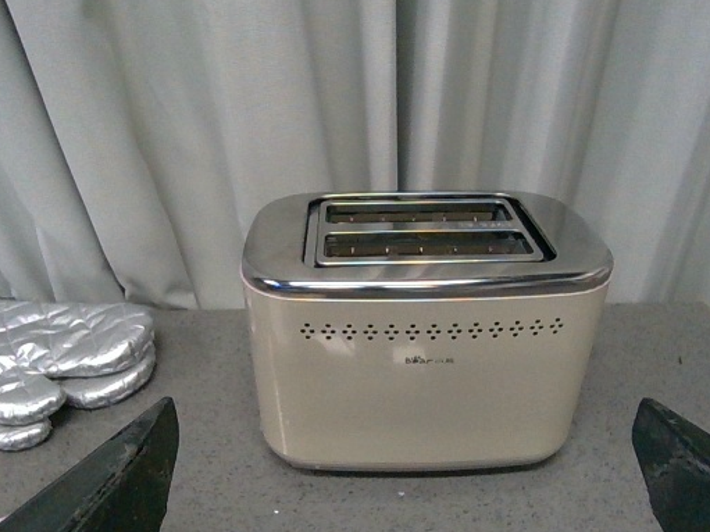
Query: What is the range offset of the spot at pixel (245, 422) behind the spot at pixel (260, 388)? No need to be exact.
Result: approx. 8 cm
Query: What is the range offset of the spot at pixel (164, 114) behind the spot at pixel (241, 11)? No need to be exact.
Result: approx. 9 cm
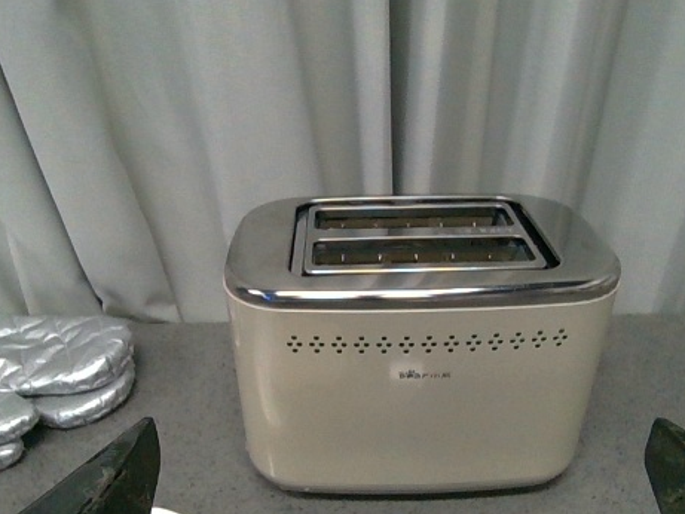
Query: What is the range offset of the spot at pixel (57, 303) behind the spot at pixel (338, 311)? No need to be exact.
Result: approx. 28 cm
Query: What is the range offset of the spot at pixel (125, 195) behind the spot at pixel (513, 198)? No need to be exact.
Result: approx. 11 cm
